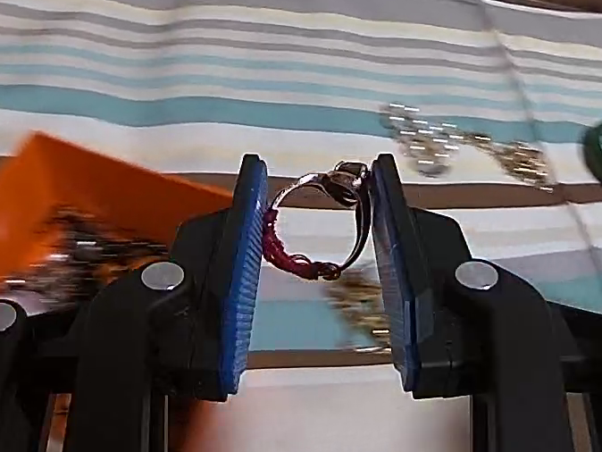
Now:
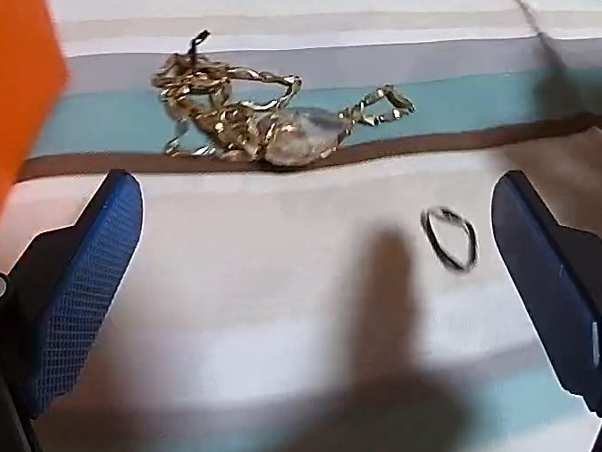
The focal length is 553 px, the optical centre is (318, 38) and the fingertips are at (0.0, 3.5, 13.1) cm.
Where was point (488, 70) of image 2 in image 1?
[555, 278]
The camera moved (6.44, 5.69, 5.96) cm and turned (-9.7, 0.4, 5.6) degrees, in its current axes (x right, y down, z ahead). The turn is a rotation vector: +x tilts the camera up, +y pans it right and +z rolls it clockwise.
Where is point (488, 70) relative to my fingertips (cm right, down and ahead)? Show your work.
Match in image 1: (555, 278)
Lens distortion: too large to triangulate
Depth by eye ≈ 20.6 cm
Right of the camera ≈ 6.6 cm
Down from the camera ≈ 1.2 cm
From the fingertips = (right, down, depth) - fingertips = (6.6, 1.2, 20.6) - (0.0, 3.5, 13.1) = (6.6, -2.3, 7.5) cm
Would the fingertips close on that exact spot? no
